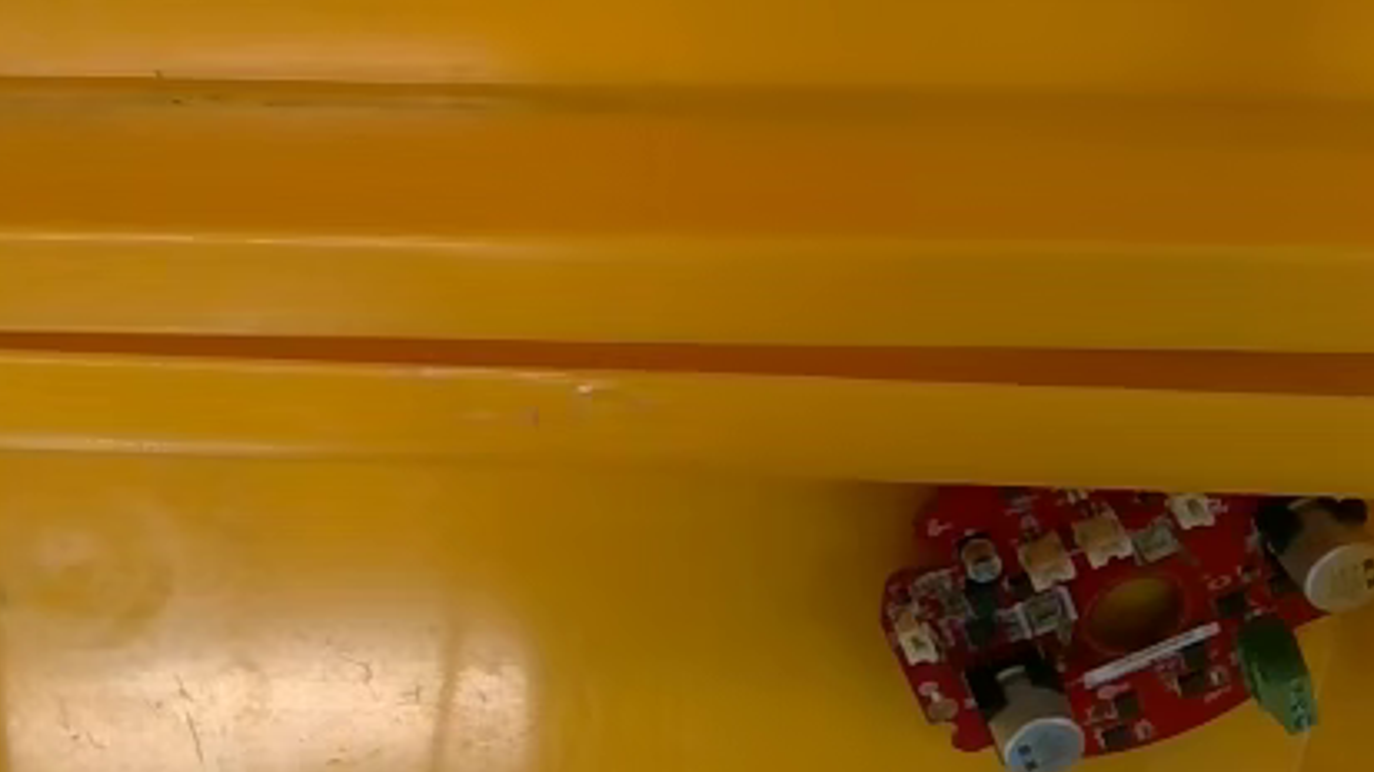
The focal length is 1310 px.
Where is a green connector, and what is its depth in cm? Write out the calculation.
Location: (1269, 657)
Endpoints: (1254, 616), (1299, 734)
Size in the image = sqrt((1299 - 1254)^2 + (734 - 616)^2) = 126 px
True size ≈ 2.3 cm
Distance = focal length * true size / size in the image = 1310 * 2.3 / 126 = 23.9 cm
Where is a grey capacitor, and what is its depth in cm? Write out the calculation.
Location: (1029, 730)
Endpoints: (994, 737), (1070, 703)
Size in the image = sqrt((1070 - 994)^2 + (737 - 703)^2) = 83 px
True size ≈ 1.6 cm
Distance = focal length * true size / size in the image = 1310 * 1.6 / 83 = 25.3 cm
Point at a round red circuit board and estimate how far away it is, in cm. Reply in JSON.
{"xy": [1142, 620], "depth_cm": 25.6}
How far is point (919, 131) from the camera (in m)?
0.22
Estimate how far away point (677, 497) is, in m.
0.25
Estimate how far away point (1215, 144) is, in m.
0.21
